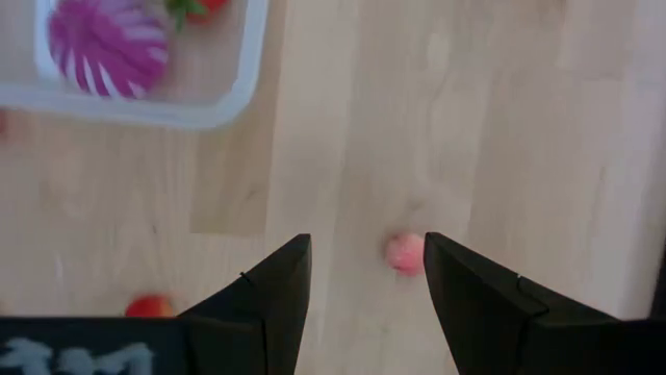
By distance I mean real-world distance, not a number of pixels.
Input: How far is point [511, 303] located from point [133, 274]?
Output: 22.8 centimetres.
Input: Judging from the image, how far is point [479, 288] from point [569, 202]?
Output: 22.2 centimetres.
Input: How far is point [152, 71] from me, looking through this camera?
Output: 17.8 centimetres.
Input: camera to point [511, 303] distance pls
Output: 6.1 centimetres.
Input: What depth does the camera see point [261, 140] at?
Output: 21.5 centimetres.
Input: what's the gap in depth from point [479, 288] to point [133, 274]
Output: 14.6 centimetres.
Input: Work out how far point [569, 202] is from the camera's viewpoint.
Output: 24.2 centimetres.
